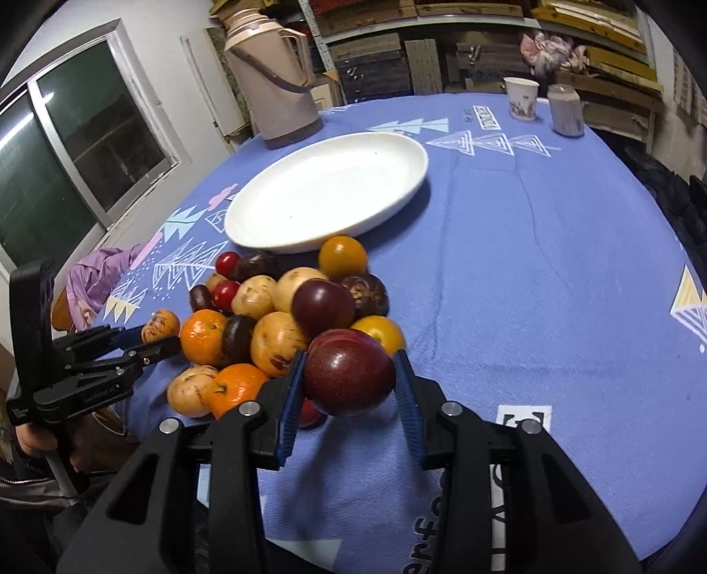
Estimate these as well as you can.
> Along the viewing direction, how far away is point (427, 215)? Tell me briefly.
Relative to the camera, point (427, 215) sits at a depth of 25.6 cm.
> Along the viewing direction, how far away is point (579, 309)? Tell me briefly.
Relative to the camera, point (579, 309) sits at a depth of 14.5 cm.
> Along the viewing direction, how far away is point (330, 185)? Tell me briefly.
Relative to the camera, point (330, 185) sits at a depth of 33.7 cm.
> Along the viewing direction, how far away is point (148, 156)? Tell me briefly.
Relative to the camera, point (148, 156) sits at a depth of 108.7 cm.
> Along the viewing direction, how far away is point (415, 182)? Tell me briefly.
Relative to the camera, point (415, 182) sits at a depth of 23.5 cm.
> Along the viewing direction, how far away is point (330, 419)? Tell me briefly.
Relative to the camera, point (330, 419) sits at a depth of 15.6 cm.
